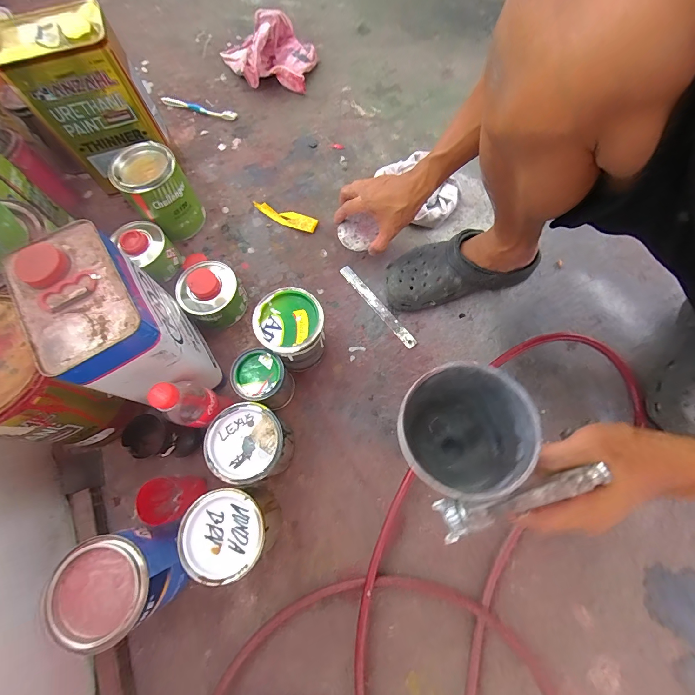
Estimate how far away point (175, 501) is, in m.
0.449
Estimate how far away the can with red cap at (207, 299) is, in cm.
57.7
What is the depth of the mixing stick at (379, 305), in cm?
61.0
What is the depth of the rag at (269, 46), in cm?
79.5
